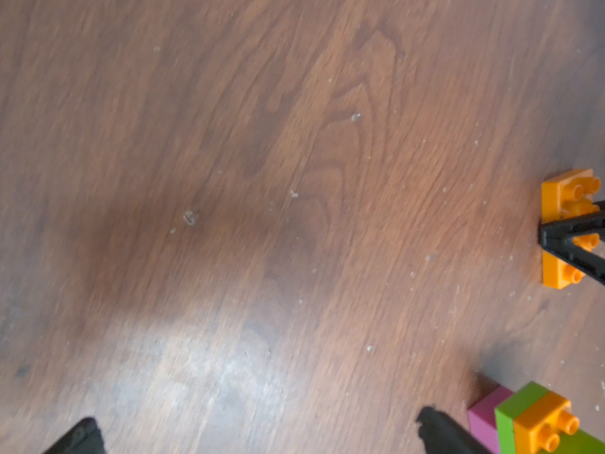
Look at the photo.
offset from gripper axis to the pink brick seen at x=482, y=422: 129 mm right / 93 mm down
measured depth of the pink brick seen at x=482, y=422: 197 mm
